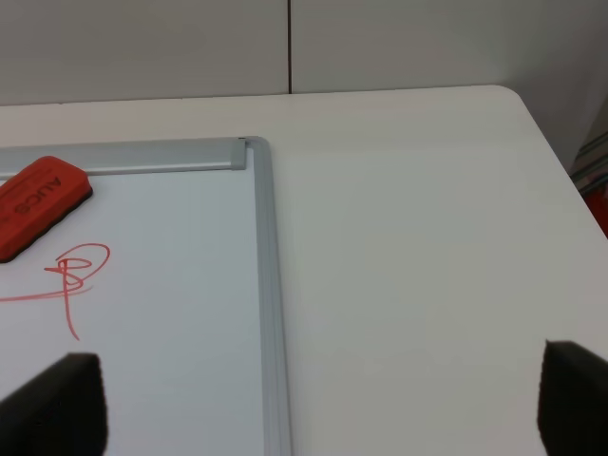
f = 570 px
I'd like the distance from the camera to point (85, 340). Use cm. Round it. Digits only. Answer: 43
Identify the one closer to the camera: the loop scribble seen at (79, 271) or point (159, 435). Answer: point (159, 435)
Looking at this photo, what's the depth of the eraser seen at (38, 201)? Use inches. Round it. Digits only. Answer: 20
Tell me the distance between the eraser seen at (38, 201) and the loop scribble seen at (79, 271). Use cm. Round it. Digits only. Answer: 8
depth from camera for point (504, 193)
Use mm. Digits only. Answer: 539
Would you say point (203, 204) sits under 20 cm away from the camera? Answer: no
